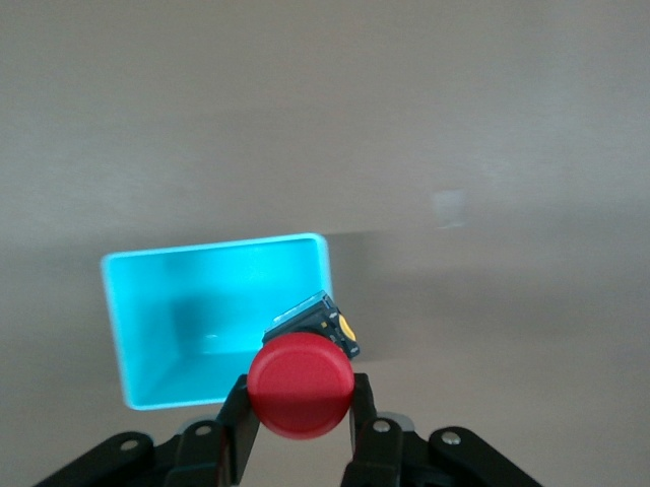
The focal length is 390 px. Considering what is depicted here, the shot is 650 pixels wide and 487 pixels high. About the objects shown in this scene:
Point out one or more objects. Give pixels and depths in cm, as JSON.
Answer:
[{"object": "cyan tray", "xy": [153, 303], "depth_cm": 29.9}, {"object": "red button", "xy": [303, 387], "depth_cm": 13.8}]

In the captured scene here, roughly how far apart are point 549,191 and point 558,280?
2.93 inches

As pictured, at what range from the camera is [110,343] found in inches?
12.96

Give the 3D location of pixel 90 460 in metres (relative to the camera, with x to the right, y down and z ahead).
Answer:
(-0.062, 0.055, 0.101)

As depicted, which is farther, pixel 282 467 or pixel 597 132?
pixel 282 467

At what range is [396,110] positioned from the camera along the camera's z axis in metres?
0.308

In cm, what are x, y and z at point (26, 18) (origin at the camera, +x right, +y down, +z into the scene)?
(-23.0, -17.5, 29.9)

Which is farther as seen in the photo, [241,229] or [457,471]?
[241,229]

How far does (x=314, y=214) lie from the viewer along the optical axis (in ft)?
1.041

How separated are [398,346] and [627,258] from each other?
0.202 m

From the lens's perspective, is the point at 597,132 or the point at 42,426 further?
the point at 42,426

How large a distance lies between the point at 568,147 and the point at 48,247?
1.406 ft

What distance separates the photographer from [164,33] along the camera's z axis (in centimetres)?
30.1

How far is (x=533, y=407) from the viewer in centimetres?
33.7

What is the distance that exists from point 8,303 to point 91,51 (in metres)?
0.217

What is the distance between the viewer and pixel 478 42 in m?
0.302

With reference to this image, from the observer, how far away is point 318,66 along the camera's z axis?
30.4cm

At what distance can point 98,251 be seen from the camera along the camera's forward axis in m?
0.320
